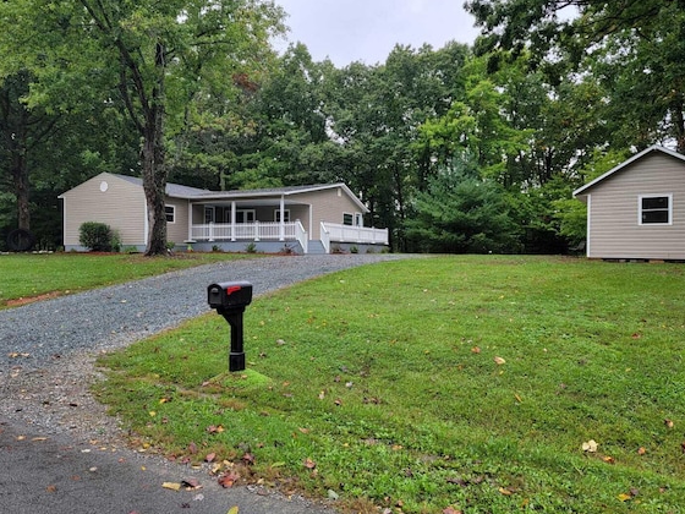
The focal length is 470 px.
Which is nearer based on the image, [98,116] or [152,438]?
[152,438]

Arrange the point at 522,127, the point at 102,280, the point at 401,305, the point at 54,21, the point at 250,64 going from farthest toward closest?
the point at 522,127 → the point at 250,64 → the point at 54,21 → the point at 102,280 → the point at 401,305

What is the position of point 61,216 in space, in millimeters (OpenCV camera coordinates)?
(-17842, -2617, 30373)

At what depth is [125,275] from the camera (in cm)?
1310

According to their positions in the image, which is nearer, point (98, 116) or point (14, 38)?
point (14, 38)

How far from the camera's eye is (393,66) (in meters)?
31.3

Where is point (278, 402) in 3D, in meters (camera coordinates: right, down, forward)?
(-0.55, 1.25, 4.11)

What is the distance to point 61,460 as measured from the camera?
313 centimetres

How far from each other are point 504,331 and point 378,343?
1588 millimetres

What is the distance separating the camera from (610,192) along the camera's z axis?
47.8 ft

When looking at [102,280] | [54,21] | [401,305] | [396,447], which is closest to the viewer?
[396,447]

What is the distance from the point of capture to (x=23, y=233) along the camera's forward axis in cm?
2547

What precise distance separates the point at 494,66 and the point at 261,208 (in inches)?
645

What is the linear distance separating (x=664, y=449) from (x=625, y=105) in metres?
11.2

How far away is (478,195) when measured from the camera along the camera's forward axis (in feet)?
77.0

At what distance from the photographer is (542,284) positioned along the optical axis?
29.5 feet

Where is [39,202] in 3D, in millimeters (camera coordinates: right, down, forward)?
(-19362, -3494, 30571)

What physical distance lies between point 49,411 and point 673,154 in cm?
1575

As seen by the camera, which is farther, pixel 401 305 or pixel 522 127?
pixel 522 127

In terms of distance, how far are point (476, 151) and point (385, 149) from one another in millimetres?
5760

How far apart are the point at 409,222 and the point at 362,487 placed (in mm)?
23142

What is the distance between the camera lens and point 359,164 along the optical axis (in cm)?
3150

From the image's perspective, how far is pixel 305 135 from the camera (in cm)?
3164
